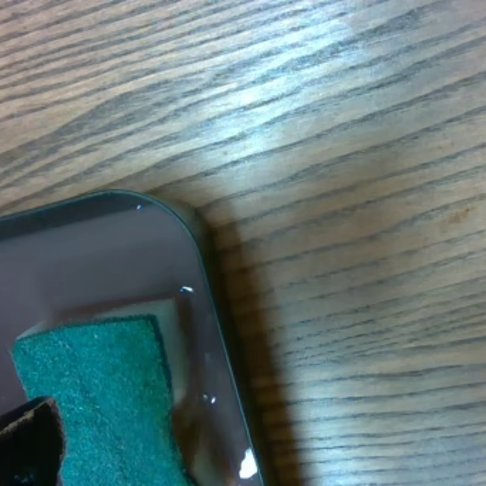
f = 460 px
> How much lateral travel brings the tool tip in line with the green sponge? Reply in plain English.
The sideways correction needed to align the end effector with the green sponge is 6.6 cm to the left.
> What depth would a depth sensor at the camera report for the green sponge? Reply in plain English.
From where the picture was taken, the green sponge is about 15.9 cm away.
